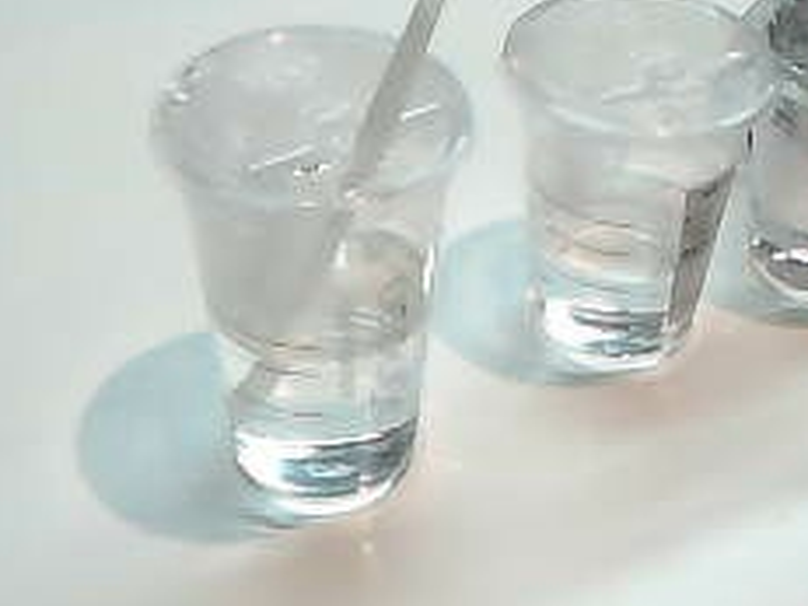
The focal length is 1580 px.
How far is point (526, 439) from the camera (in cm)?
57.8
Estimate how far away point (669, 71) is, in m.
0.554
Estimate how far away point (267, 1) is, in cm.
80.8
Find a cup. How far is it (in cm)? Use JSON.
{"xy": [309, 264], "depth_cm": 46.8}
